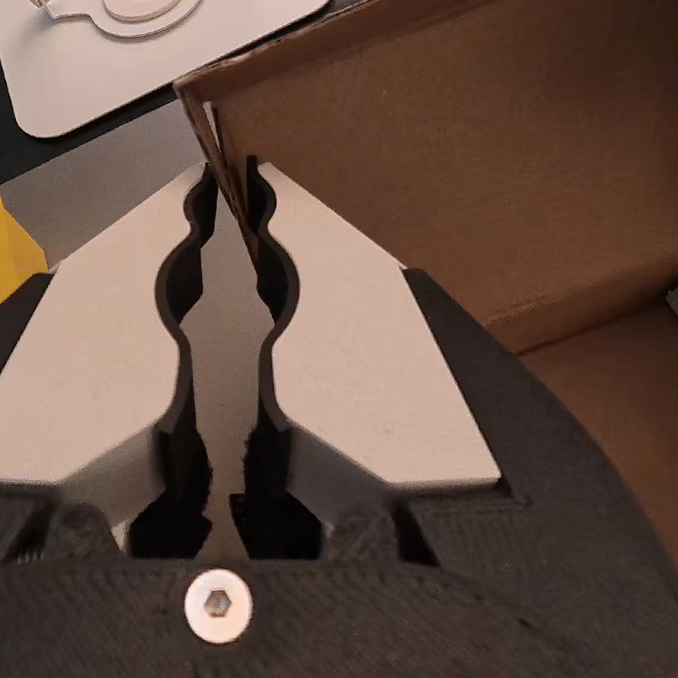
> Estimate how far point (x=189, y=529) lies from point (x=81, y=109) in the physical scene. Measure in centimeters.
24.5
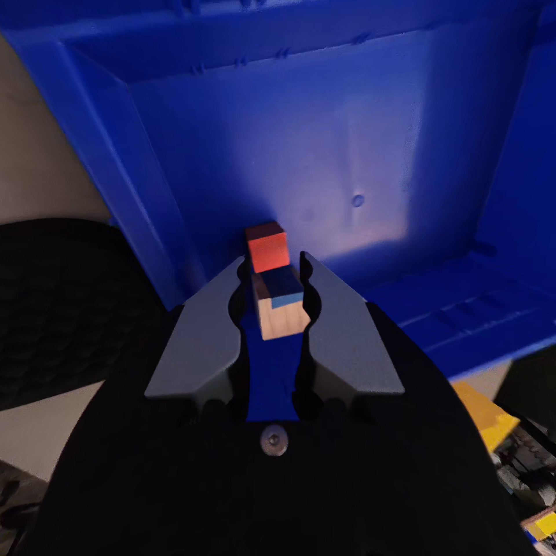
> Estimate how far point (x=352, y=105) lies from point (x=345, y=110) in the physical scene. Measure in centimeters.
0.6
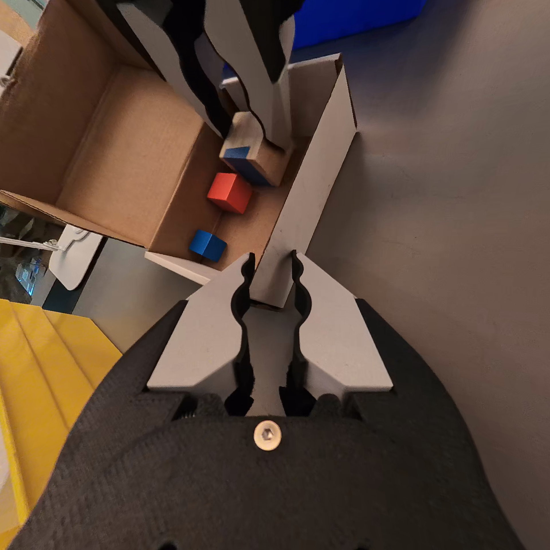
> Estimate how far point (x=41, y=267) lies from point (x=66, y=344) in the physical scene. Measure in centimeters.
293.6
